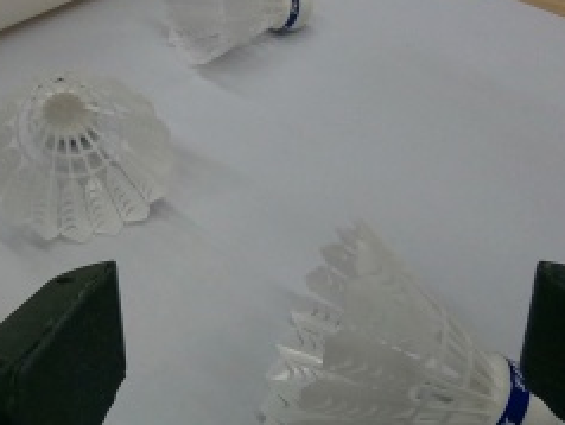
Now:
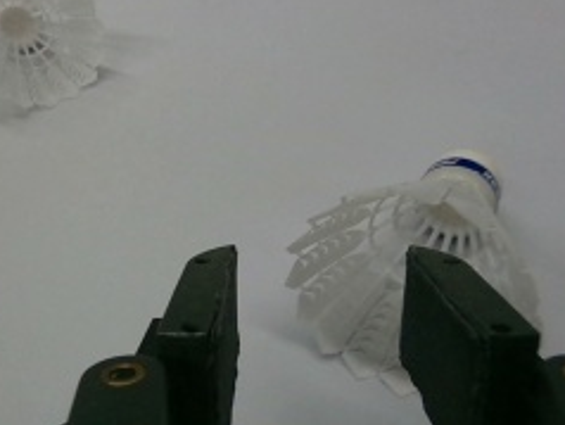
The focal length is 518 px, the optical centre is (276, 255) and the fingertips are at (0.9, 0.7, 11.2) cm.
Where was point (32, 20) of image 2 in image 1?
[84, 111]
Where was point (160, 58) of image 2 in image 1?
[230, 199]
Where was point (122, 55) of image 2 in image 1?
[183, 179]
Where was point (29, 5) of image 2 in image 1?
[86, 96]
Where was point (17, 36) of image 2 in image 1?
[61, 126]
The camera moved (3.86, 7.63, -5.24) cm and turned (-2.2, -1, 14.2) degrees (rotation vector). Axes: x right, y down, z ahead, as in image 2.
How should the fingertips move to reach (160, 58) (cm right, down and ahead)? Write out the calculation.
Same point in image 1: (230, 199)
Lens distortion: small
Corrected for the turn = (230, 199) rotated by (2.2, 1, -14.2) degrees = (224, 191)
Disparity in y = 191 - 58 = 133 px
Pixels from centre = 191 - 255 = -64 px
Depth = (focal length * move down - pixels from centre * move ahead) / disparity = (518 * 7.63 - (-64) * (-5.24)) / 133 = (3952.34 - 335.36) / 133 = 3616.98 / 133 = 27.2 cm
Right of the camera = (x - centre x) * depth / focal length = (160 - 276) * 27.2 / 518 = -6.1 cm
Down from the camera = (y - centre y) * depth / focal length = (58 - 255) * 27.2 / 518 = -10.3 cm
From the fingertips = (right, down, depth) - fingertips = (-6.1, -10.3, 27.2) - (0.9, 0.7, 11.2) = (-7.0, -11.0, 16.0) cm
Between the fingers? no
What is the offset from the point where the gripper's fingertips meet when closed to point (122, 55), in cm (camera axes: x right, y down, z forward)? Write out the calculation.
Same point in image 1: (183, 179)
Lens distortion: small
Corrected for the turn = (183, 179) rotated by (2.2, 1, -14.2) degrees = (173, 183)
Disparity in y = 183 - 55 = 128 px
Pixels from centre = 183 - 255 = -72 px
Depth = (focal length * move down - pixels from centre * move ahead) / disparity = (518 * 7.63 - (-72) * (-5.24)) / 128 = (3952.34 - 377.28) / 128 = 3575.06 / 128 = 27.9 cm
Right of the camera = (x - centre x) * depth / focal length = (122 - 276) * 27.9 / 518 = -8.3 cm
Down from the camera = (y - centre y) * depth / focal length = (55 - 255) * 27.9 / 518 = -10.8 cm
From the fingertips = (right, down, depth) - fingertips = (-8.3, -10.8, 27.9) - (0.9, 0.7, 11.2) = (-9.2, -11.5, 16.7) cm
Between the fingers? no
